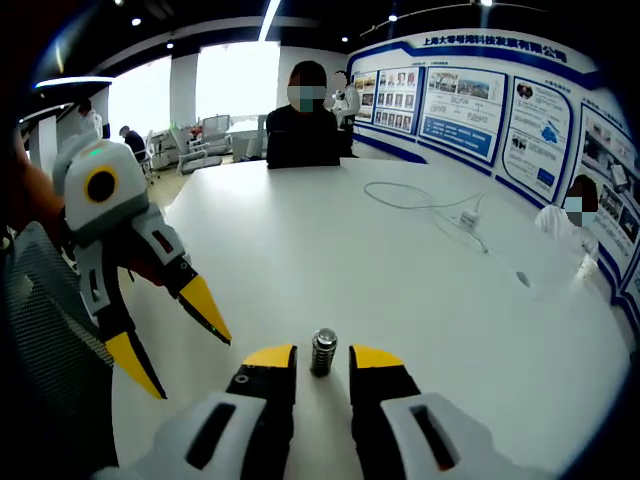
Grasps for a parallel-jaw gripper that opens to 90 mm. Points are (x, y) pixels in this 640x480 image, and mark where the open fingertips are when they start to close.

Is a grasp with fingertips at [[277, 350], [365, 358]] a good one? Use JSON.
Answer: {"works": true}

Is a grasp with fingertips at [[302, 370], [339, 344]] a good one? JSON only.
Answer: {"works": true}

